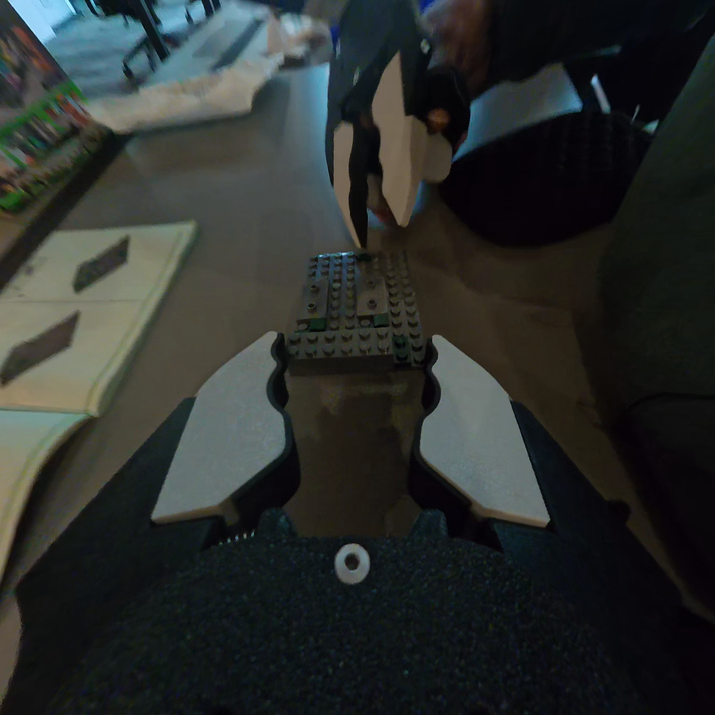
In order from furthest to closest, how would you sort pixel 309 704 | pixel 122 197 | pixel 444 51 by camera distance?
pixel 122 197 > pixel 444 51 > pixel 309 704

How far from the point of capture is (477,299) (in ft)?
0.71

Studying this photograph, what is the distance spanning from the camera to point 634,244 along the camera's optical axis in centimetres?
16.1

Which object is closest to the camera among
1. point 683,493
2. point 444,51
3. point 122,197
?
point 683,493

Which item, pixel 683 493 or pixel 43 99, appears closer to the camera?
pixel 683 493

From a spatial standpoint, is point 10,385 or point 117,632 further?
point 10,385

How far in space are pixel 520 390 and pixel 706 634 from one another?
0.381 feet

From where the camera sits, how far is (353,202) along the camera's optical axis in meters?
0.21

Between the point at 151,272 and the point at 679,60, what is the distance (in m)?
1.12

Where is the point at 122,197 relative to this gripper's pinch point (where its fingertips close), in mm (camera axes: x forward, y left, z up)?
(208, 274, 179)

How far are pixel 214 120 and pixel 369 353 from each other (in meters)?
0.48

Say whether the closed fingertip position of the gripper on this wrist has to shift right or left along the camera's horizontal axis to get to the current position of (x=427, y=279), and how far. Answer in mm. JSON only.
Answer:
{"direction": "right", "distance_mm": 56}

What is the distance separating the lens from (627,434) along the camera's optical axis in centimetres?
16.2

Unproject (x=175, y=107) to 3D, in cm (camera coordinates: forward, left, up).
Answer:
(38.9, 23.5, 32.4)

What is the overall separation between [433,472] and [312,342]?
0.278ft

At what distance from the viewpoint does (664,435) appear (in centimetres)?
12.9

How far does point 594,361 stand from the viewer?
0.18 meters

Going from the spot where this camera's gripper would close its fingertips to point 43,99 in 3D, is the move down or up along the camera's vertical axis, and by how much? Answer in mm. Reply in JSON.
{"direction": "up", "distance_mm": 310}

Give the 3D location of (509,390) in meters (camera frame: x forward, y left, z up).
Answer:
(0.183, -0.093, -0.020)

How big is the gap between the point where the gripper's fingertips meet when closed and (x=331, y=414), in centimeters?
6.7

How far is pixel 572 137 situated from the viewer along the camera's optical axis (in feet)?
0.85

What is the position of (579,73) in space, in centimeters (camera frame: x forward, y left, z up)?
(72.7, -53.8, 68.8)

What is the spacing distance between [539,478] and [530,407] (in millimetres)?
125

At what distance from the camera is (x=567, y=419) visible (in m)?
0.17

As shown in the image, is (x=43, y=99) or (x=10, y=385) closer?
(x=10, y=385)

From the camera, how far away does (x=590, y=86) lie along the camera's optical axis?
0.79 meters

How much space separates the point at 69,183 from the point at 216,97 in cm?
22.0
